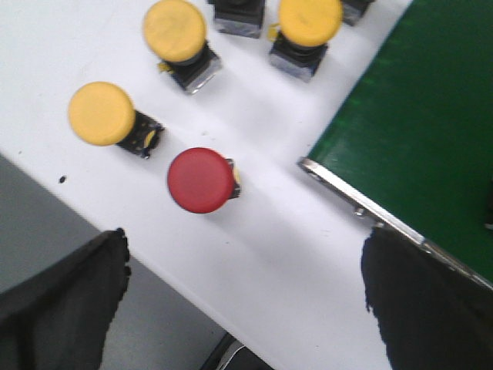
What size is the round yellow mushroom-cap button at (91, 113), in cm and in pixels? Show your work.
Actual size: about 3.7 cm
Edges: (68, 113), (135, 113)
Size in pixels = 135 - 68 = 67 px
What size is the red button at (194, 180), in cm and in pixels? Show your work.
Actual size: about 3.8 cm
Edges: (167, 180), (233, 180)
Size in pixels = 233 - 167 = 66 px
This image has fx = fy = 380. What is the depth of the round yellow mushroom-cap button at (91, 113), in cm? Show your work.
Depth = focal length * actual size / size in pixels = 380 * 3.7 / 67 = 21.0 cm
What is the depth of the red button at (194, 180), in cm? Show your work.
Depth = focal length * actual size / size in pixels = 380 * 3.8 / 66 = 21.9 cm
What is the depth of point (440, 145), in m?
0.219
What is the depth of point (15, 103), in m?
0.297
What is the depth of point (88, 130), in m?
0.217
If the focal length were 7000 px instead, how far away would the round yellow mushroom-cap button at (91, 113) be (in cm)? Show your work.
Depth = focal length * actual size / size in pixels = 7000 * 3.7 / 67 = 386.6 cm
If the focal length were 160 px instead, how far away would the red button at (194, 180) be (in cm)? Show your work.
Depth = focal length * actual size / size in pixels = 160 * 3.8 / 66 = 9.2 cm
